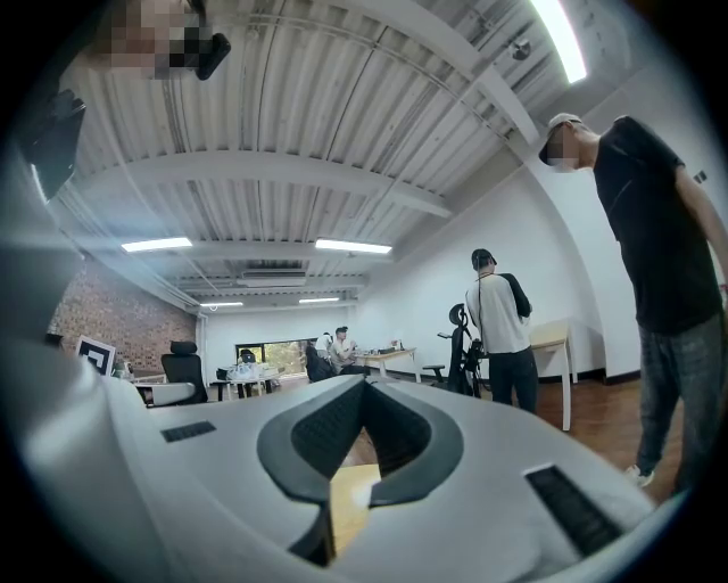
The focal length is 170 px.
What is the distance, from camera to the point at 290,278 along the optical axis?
133.87 inches

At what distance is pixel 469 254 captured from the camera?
84.30 inches

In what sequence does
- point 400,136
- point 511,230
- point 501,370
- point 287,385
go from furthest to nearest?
1. point 287,385
2. point 511,230
3. point 400,136
4. point 501,370

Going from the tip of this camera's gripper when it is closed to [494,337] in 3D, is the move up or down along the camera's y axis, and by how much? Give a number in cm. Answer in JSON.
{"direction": "down", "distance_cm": 25.5}

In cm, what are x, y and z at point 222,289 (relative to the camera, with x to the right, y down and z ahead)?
(-337.4, 0.8, 344.4)

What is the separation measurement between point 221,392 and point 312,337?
351.0 centimetres

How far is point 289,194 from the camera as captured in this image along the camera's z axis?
1.840 meters

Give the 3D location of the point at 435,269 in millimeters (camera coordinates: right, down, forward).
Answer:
(1162, -330, 2689)

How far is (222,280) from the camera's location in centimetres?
326.4

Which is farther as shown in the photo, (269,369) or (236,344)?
(236,344)

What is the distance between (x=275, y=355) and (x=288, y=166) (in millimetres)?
4622

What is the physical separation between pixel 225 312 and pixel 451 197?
578.7cm

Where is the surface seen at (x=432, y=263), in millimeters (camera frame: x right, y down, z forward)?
(1136, -427, 2719)

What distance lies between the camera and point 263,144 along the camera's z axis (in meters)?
1.184

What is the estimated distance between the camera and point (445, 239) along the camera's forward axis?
8.101 feet

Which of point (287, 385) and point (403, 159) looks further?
point (287, 385)

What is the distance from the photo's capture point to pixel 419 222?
9.156ft

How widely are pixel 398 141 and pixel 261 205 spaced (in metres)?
1.773

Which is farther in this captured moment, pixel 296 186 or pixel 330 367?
pixel 330 367

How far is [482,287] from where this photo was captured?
1004mm

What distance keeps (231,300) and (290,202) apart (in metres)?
3.454

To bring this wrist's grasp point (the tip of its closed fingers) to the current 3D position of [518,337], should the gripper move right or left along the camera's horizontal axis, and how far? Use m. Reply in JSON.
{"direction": "right", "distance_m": 0.935}

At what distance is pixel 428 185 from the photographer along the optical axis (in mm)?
2034

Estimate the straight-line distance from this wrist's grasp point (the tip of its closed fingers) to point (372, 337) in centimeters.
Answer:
461.3

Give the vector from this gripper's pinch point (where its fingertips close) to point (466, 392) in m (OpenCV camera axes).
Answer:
(0.754, 0.693, 0.928)

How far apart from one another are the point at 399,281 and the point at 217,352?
505.4 centimetres

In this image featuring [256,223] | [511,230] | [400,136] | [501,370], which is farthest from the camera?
[256,223]
